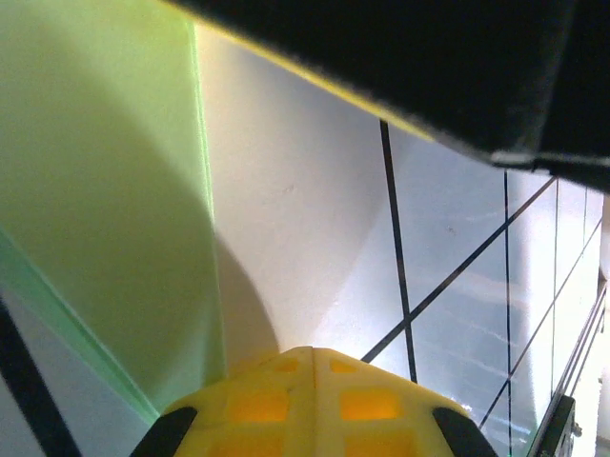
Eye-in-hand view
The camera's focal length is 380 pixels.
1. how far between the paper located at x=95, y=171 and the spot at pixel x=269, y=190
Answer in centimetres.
Around 4 cm, point to point.
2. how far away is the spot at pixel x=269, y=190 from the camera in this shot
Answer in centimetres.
That's 8 cm.
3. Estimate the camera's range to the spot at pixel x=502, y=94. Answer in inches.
Maybe 1 in.
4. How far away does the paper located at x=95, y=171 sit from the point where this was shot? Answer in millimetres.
Maybe 60 mm.
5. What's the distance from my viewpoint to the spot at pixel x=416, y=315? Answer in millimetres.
138 mm from the camera.
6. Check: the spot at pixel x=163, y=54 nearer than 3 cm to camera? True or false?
false
